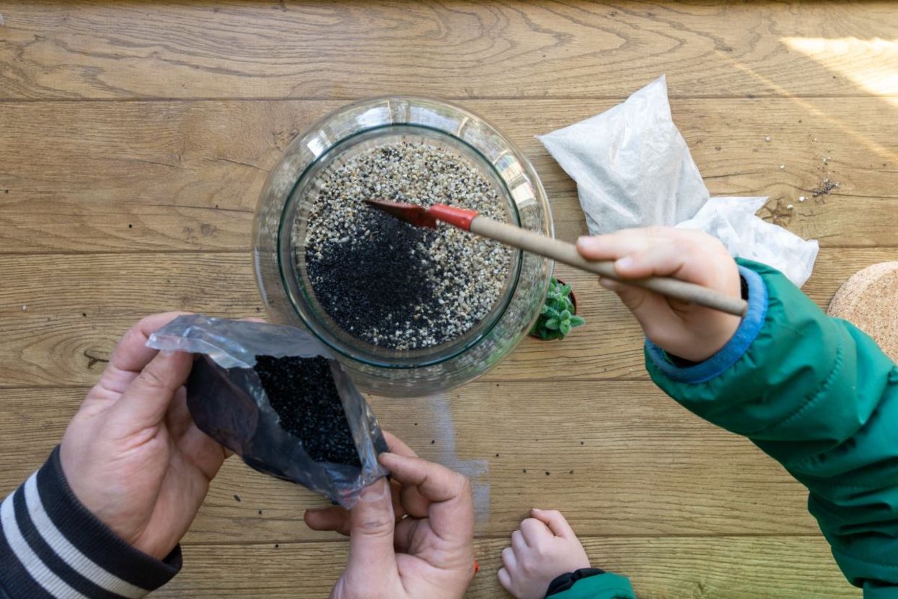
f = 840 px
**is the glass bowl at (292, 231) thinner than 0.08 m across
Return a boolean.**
False

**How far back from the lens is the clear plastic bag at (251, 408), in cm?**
Roughly 50.6 cm.

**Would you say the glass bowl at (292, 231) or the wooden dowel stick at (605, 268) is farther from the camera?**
The more distant is the glass bowl.

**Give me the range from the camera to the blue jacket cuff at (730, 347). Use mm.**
Roughly 524 mm.

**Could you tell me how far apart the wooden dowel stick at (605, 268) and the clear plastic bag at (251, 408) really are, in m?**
It's about 0.225 m.

